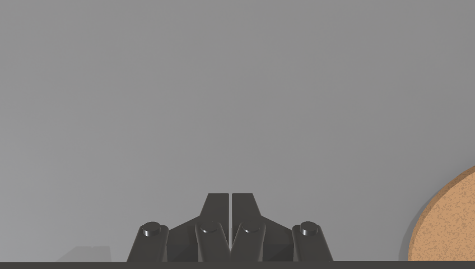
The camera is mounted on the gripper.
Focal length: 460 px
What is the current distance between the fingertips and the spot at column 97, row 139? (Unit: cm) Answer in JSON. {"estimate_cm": 7.7}
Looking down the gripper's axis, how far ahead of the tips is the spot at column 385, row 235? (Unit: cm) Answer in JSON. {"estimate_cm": 5.0}
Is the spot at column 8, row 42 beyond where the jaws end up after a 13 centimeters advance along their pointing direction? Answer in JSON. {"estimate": false}
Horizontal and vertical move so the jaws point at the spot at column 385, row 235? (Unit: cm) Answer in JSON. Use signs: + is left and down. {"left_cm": -7.0, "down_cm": 4.1}
